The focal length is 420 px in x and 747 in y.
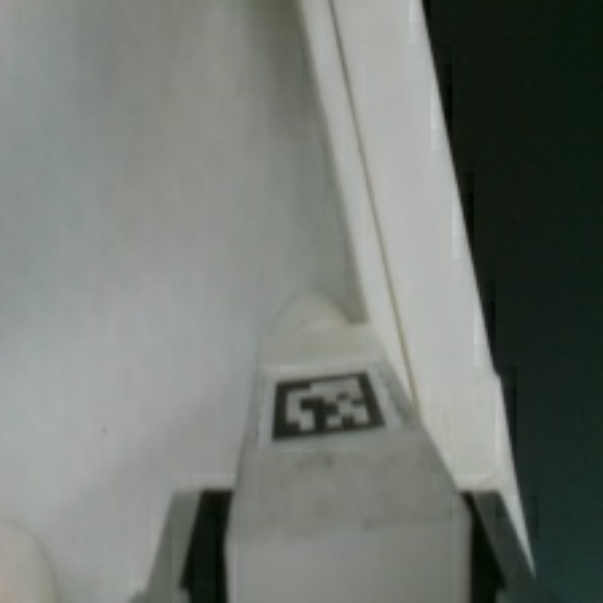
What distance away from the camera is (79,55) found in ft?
0.425

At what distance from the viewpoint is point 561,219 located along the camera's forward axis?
13.8cm

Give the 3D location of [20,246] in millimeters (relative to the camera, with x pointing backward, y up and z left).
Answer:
(-135, 9, 91)

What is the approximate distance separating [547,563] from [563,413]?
3.1cm

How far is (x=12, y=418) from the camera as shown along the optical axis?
141mm

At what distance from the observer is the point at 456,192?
110 millimetres

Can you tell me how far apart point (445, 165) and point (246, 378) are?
7.2 cm

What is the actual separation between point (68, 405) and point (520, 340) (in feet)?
0.493

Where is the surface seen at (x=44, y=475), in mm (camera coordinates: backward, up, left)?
(-144, -34, 88)

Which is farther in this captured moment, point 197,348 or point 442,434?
point 197,348

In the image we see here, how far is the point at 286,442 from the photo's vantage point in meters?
0.071

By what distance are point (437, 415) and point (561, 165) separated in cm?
6.5

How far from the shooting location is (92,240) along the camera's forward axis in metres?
0.136

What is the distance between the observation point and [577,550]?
5.91 inches

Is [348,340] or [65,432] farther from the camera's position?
[65,432]

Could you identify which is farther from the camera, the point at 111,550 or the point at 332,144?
the point at 111,550

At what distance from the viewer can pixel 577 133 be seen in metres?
0.135

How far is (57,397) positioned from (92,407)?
0.011m

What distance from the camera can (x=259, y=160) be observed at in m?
0.134

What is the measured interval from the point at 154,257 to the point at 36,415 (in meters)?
0.051

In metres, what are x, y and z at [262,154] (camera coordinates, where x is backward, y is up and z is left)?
(-0.133, 0.025, 0.014)
